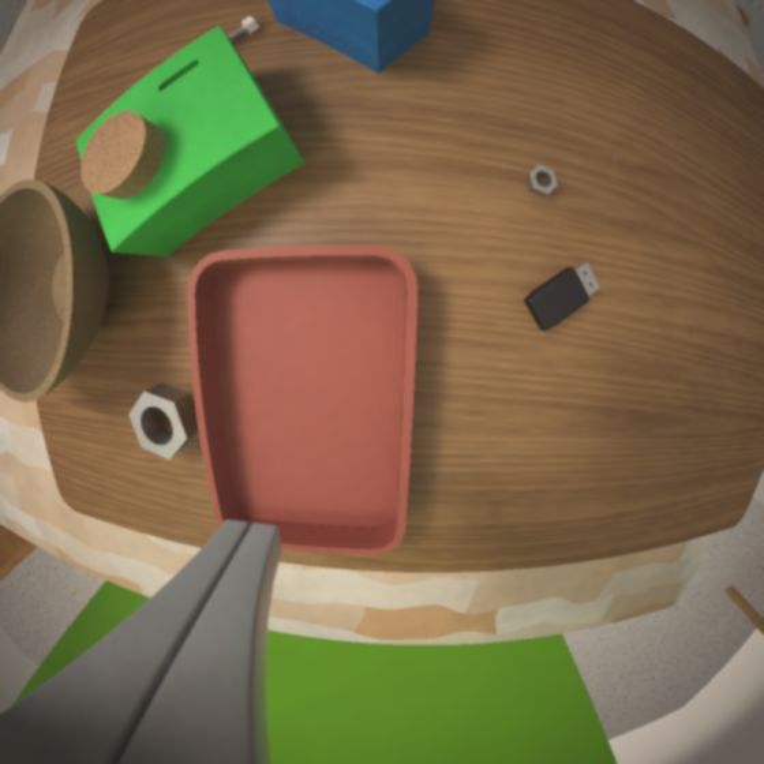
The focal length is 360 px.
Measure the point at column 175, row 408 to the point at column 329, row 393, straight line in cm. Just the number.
7.5
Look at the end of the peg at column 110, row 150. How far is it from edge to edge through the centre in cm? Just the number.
3.4
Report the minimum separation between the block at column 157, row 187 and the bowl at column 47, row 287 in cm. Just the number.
1.1
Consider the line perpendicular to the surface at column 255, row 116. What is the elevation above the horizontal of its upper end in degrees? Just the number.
90
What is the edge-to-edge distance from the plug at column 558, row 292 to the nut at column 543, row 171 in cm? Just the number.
3.5
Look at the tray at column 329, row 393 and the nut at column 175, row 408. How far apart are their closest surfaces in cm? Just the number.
1.1
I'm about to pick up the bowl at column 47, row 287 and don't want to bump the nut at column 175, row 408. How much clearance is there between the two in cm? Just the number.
3.6
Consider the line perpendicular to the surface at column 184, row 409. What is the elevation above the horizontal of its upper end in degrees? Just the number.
1
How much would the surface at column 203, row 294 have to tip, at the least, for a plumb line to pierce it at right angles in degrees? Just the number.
90
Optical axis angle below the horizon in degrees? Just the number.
76
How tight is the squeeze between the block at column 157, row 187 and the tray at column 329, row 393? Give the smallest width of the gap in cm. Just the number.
2.1
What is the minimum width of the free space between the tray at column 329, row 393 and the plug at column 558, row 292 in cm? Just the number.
5.1
